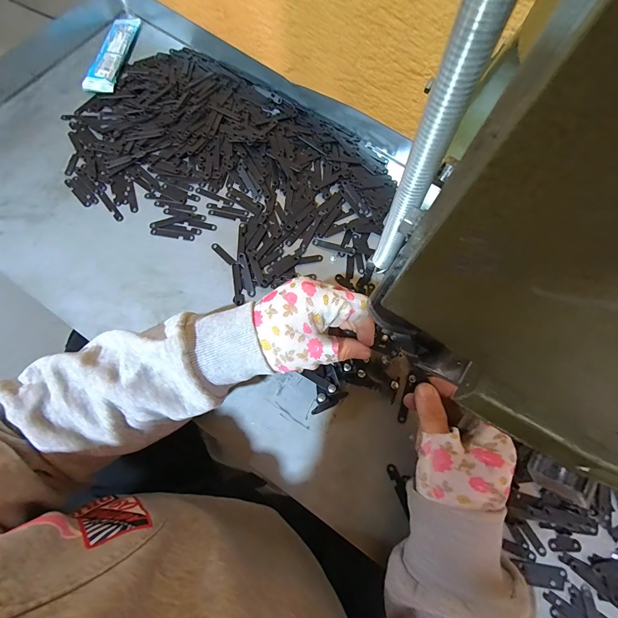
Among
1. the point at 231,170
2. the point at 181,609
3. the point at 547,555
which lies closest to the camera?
the point at 181,609

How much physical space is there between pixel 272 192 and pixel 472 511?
0.37 metres

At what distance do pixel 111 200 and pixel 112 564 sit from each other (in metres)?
0.37

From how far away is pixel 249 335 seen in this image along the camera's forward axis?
248 mm

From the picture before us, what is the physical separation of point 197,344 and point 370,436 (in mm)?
193

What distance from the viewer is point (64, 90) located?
460 mm

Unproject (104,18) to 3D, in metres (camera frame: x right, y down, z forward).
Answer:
(-0.297, -0.422, 0.473)

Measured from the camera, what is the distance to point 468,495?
22.1 cm

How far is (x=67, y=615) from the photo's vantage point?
0.16 m

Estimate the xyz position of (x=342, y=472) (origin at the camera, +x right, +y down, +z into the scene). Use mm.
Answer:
(33, 159, 315)

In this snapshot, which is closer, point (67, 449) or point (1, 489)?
point (1, 489)

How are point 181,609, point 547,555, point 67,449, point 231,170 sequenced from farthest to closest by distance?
point 231,170 → point 547,555 → point 67,449 → point 181,609

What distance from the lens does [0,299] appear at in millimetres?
1218

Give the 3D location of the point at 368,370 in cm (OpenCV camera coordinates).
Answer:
(6.0, 6.2, 32.9)

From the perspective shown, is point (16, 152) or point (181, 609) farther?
point (16, 152)

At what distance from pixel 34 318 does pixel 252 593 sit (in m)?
1.60

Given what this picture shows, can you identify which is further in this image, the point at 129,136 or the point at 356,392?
the point at 129,136

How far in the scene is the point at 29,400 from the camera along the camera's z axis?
23.6 centimetres

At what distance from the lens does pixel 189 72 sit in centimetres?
45.3

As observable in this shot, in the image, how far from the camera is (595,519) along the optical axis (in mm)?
302

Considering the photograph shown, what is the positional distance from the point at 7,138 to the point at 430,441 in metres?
0.60

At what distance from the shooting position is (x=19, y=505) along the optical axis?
21.9 centimetres

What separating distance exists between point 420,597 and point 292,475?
0.437ft
